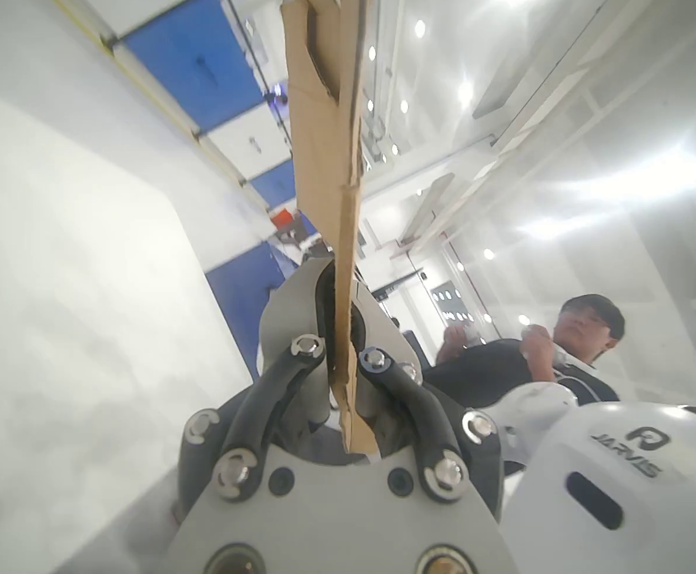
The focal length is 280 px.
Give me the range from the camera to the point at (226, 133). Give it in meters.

3.71 metres

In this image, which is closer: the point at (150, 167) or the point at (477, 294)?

the point at (150, 167)

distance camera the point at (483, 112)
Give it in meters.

5.51 metres

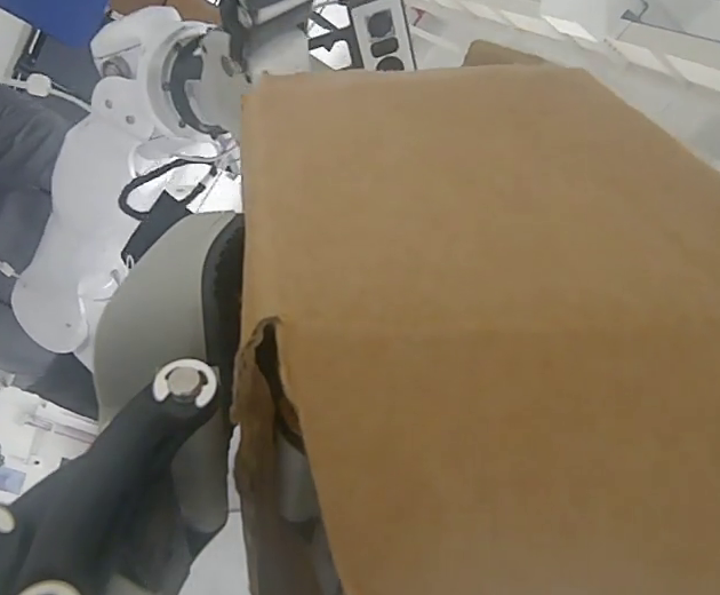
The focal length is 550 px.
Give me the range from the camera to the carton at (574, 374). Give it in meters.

0.08 metres

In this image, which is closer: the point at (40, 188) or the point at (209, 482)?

the point at (209, 482)

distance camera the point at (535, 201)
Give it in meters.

0.10 metres

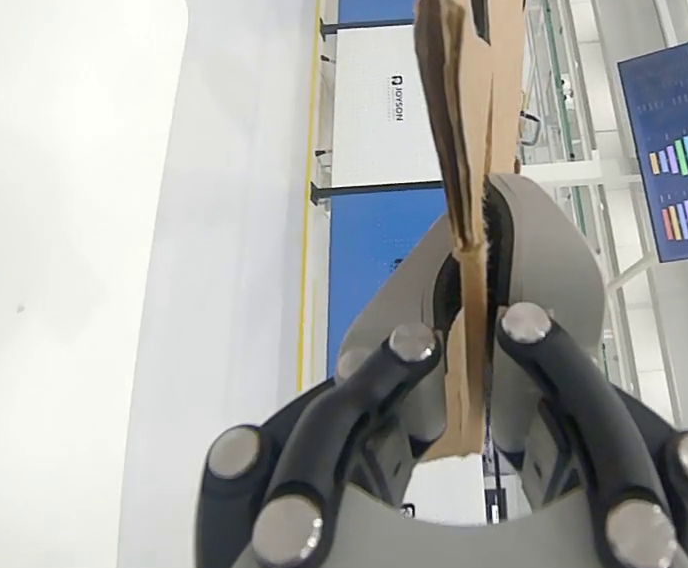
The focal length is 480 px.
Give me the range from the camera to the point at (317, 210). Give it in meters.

3.54 metres

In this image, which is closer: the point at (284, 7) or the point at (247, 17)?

the point at (247, 17)

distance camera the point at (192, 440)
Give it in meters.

2.09 metres

